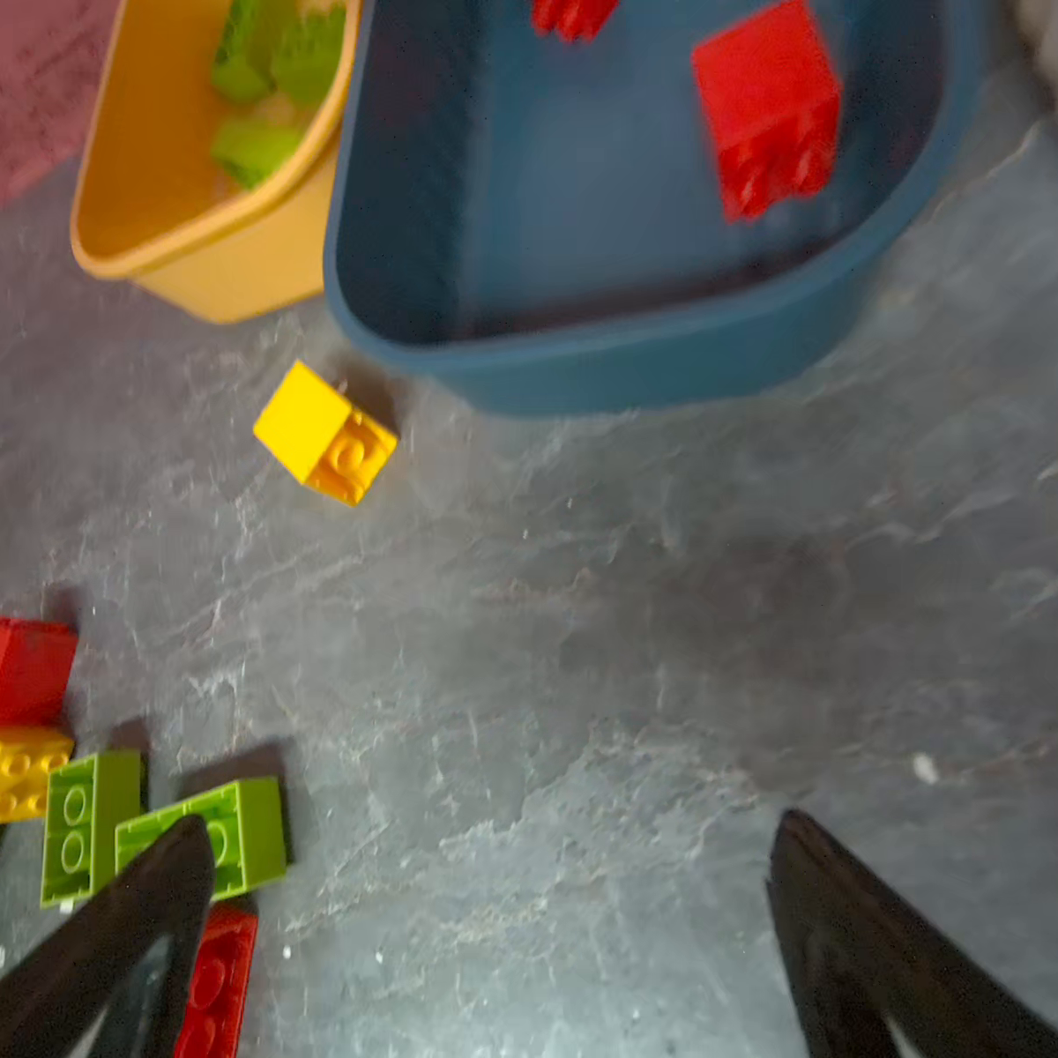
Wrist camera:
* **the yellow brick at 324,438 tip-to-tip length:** 4.9 centimetres
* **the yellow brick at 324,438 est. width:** 3.3 centimetres
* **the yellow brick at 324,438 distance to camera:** 21.6 centimetres
